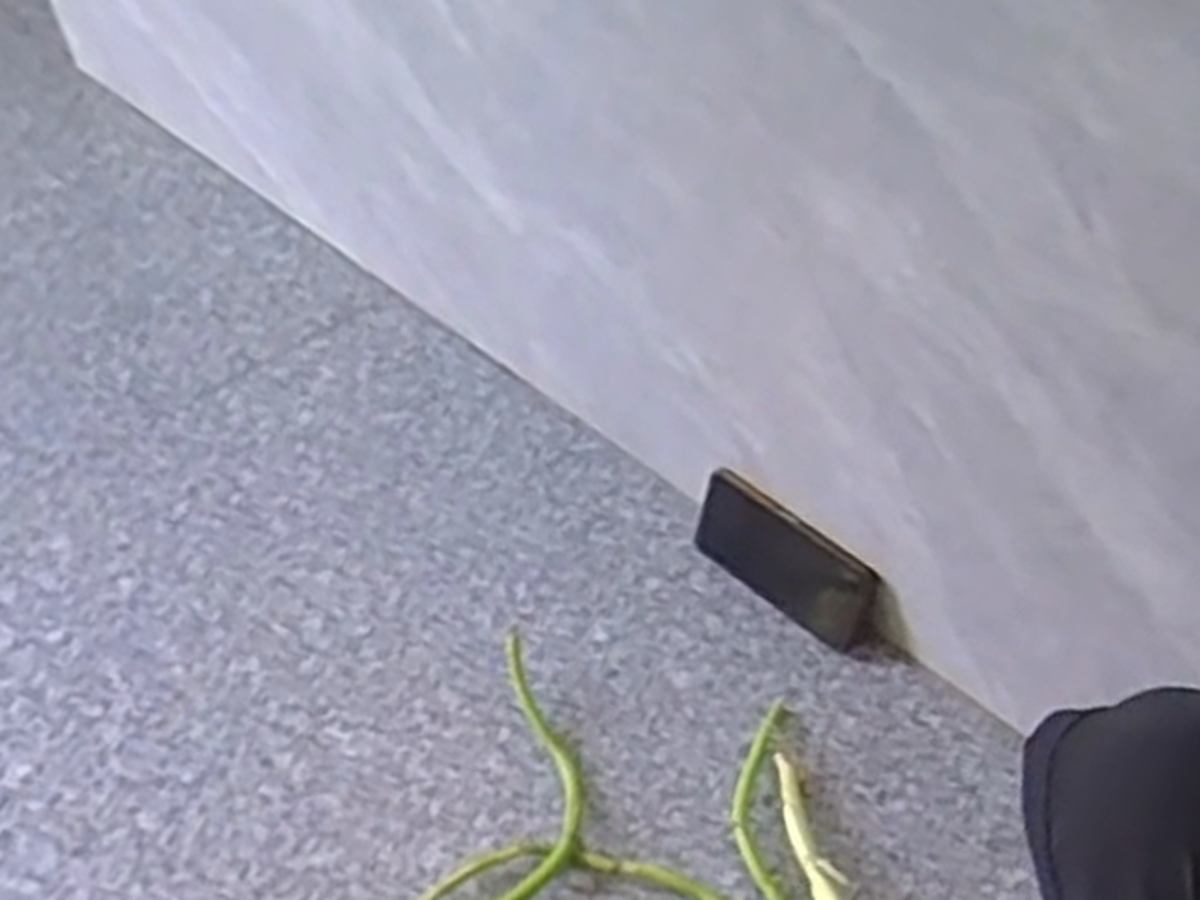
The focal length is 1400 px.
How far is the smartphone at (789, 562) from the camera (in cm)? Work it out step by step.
Opposite edges: (700, 503), (882, 630)
Actual size across the line of sight: about 17.5 cm
Size in pixels = sqrt((882 - 700)^2 + (630 - 503)^2) = 222 px
Depth = focal length * actual size / size in pixels = 1400 * 17.5 / 222 = 110.4 cm
